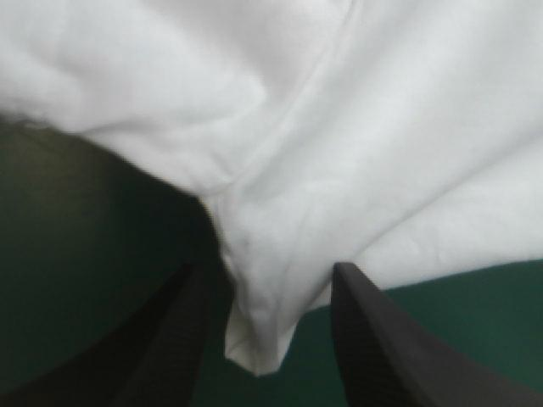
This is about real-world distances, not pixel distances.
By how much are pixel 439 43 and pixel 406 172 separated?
0.036 metres

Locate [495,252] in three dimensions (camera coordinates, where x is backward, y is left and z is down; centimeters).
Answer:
(-13.9, -7.5, 2.3)

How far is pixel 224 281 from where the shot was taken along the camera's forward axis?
14.3cm

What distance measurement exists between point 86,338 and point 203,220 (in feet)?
0.189

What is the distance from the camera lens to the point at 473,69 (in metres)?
0.117

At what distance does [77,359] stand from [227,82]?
0.063 metres

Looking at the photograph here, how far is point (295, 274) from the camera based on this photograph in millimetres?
118

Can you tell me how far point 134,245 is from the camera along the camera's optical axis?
136 millimetres

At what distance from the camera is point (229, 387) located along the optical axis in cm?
15.4

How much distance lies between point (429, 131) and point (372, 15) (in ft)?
0.117

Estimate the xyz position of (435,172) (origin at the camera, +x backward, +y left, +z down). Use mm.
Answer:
(-122, -48, -3)

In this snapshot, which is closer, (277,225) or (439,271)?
(277,225)

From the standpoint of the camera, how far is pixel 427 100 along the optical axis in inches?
4.58

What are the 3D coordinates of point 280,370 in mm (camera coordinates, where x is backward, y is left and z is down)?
(-155, -4, 69)

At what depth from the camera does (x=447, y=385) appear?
0.064 meters

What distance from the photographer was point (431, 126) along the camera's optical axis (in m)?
0.118

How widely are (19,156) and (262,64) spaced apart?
3.13 inches

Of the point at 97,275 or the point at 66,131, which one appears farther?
the point at 97,275

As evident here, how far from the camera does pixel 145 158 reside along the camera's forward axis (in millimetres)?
94
